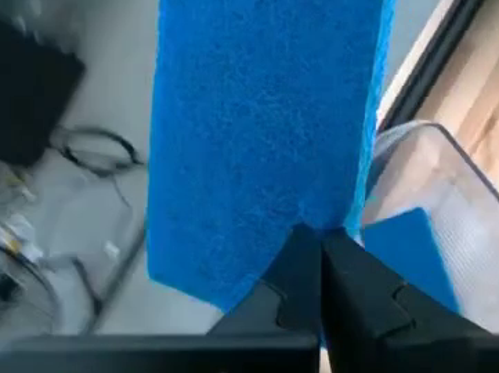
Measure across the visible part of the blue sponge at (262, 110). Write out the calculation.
True size ≈ 5.9 cm
Edge pixels: (154, 104), (374, 118)
Apparent size = √((374 - 154)² + (118 - 104)²) = 220 px
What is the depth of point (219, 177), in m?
0.119
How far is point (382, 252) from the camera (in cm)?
40.4
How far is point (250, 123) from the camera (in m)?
0.113
